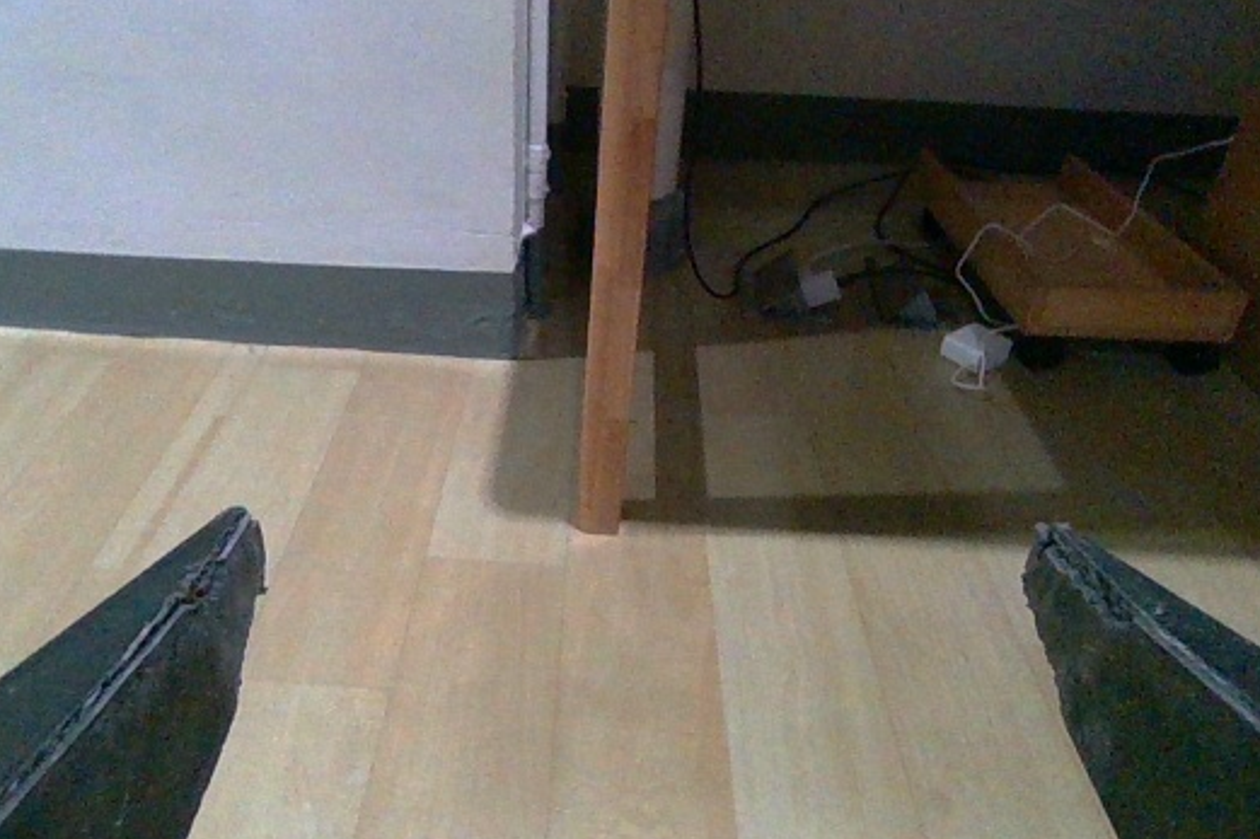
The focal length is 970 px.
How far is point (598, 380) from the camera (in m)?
0.775
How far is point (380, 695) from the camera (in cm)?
70.7
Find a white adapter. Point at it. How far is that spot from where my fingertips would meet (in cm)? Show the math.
Where the fingertips would meet: at (642, 553), depth ≈ 10.2 cm
White adapter: at (975, 349), depth ≈ 112.0 cm
Forward = object depth - fingertip depth = 112.0 - 10.2 = 101.8 cm
Right of the fingertips ≈ 47.8 cm
Down from the fingertips ≈ -2.2 cm
Distance = √(forward² + right² + down²) = √(101.8² + 47.8² + (-2.2)²) = 112.5 cm
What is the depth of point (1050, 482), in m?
0.939
